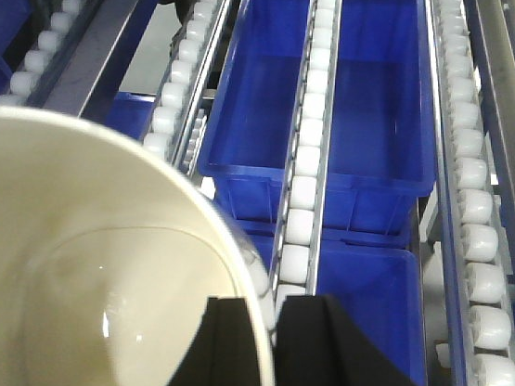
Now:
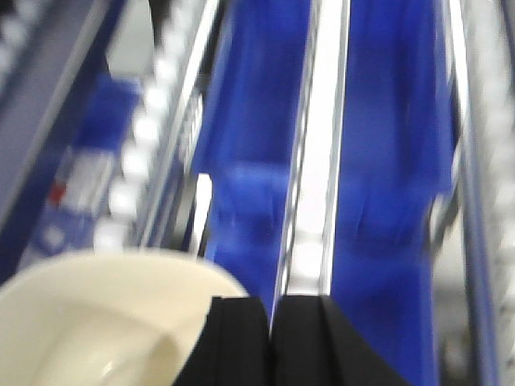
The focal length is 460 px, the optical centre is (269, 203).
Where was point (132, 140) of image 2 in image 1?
[151, 134]
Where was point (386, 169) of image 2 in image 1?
[375, 173]
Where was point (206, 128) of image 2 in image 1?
[210, 136]
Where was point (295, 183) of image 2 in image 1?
[290, 170]
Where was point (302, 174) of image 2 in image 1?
[296, 162]
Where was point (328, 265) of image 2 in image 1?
[317, 235]
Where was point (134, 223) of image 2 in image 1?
hidden
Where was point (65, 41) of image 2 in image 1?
[95, 51]
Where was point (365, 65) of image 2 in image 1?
[357, 80]
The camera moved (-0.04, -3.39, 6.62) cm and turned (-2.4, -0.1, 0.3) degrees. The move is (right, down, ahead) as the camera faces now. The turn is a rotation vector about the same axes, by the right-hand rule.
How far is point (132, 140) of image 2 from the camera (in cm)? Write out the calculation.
Match in image 1: (151, 134)
Lens distortion: small
Corrected for the turn = (151, 134) rotated by (2.4, 0.1, -0.3) degrees = (151, 115)
Shift in y = 115 - 140 = -25 px
Pixels from centre = 115 - 203 = -88 px
Depth = (focal length · move down - pixels from centre · move ahead) / shift = (460 · (-3.39) - (-88) · 6.62) / (-25) = (-1559.4 - (-582.56)) / (-25) = -976.84 / (-25) = 39.1 cm
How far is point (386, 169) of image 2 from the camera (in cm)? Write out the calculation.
Match in image 1: (375, 173)
Lens distortion: small
Corrected for the turn = (375, 173) rotated by (2.4, 0.1, -0.3) degrees = (376, 153)
Shift in y = 153 - 169 = -16 px
Pixels from centre = 153 - 203 = -50 px
Depth = (focal length · move down - pixels from centre · move ahead) / shift = (460 · (-3.39) - (-50) · 6.62) / (-16) = (-1559.4 - (-331)) / (-16) = -1228.4 / (-16) = 76.8 cm
